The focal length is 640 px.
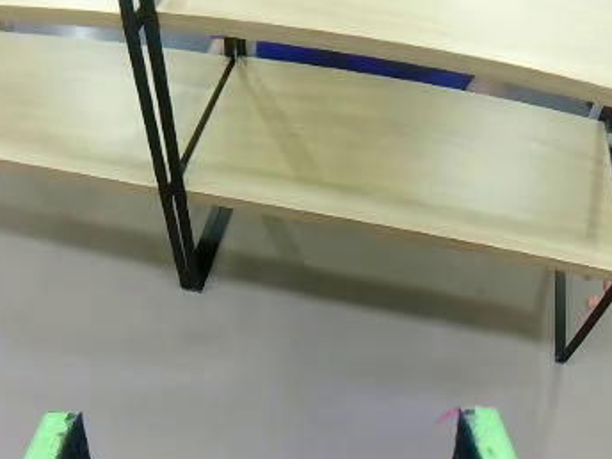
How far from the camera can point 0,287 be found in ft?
2.183

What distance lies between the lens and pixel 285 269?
2.277 feet

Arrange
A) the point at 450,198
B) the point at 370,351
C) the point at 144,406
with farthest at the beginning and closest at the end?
the point at 370,351
the point at 144,406
the point at 450,198

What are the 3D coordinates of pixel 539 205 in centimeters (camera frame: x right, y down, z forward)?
(21.0, -2.3, 55.2)

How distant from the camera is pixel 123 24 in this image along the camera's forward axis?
40.8cm

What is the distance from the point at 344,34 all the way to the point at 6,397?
1.574 feet

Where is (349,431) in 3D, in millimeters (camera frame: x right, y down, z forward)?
(43, 190, 586)

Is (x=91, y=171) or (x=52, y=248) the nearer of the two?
(x=91, y=171)

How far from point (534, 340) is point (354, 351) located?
0.642 ft

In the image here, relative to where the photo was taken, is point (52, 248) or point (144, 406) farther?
point (52, 248)

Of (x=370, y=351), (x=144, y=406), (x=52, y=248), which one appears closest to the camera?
(x=144, y=406)

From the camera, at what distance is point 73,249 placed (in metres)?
0.701

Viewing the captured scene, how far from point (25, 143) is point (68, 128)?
45 millimetres

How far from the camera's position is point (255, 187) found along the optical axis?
551 millimetres

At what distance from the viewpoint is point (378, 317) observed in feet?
2.170

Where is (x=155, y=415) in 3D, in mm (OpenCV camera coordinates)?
(-143, 178, 587)

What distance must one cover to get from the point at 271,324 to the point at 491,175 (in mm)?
266

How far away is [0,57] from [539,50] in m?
0.580

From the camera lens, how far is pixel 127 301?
2.171 ft

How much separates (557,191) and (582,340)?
152 mm

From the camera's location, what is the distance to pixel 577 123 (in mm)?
626

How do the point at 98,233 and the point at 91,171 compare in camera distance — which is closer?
the point at 91,171

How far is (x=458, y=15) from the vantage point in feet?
1.362
